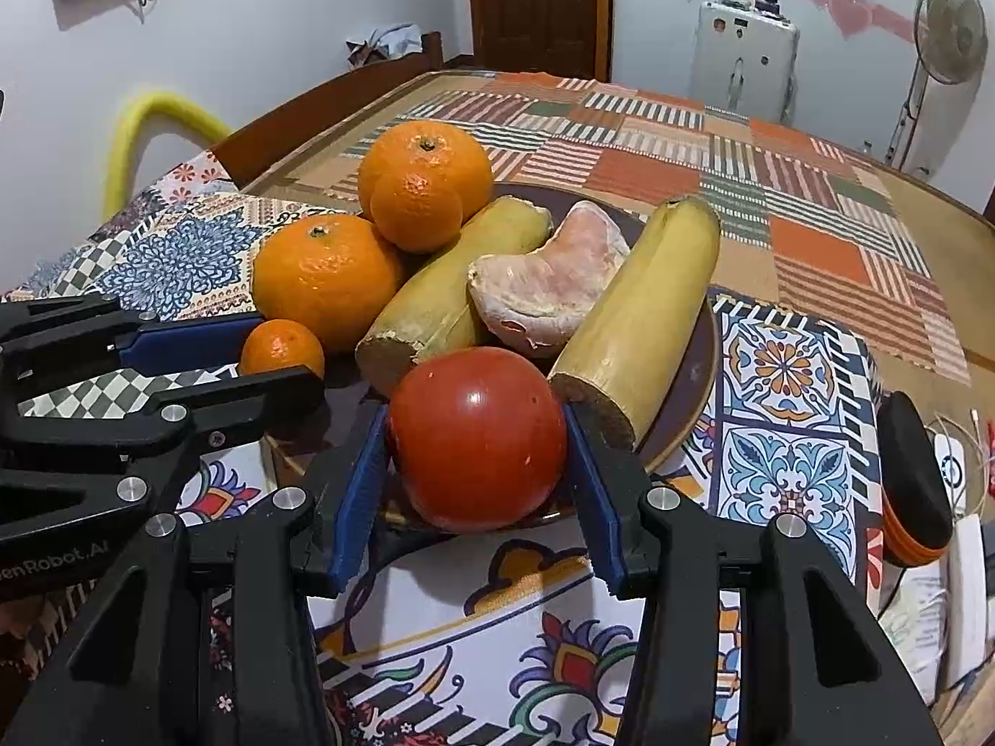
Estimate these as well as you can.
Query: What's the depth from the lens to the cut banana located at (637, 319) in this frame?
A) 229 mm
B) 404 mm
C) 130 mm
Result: C)
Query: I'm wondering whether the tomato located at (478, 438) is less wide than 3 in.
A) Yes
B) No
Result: A)
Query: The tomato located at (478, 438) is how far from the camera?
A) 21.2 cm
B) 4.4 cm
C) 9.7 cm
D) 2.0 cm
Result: C)
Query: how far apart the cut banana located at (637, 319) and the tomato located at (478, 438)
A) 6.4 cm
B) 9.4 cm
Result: A)
